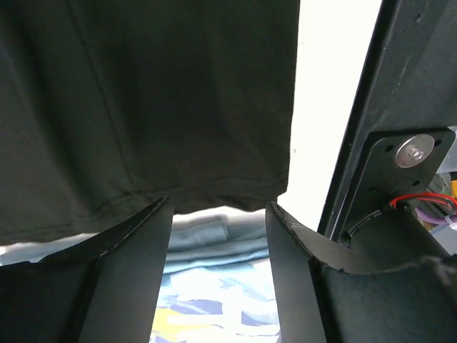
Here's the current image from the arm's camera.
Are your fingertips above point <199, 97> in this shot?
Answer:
No.
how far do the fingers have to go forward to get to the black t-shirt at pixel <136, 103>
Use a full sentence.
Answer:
Counting only the direction the gripper points, the black t-shirt at pixel <136, 103> is ahead of the jaw tips by 5.3 cm.
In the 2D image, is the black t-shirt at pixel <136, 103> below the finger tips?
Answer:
No.
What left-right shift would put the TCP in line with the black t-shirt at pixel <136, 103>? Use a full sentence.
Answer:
Centering the tool tip on the black t-shirt at pixel <136, 103> calls for a sideways translation of 4.9 cm left.
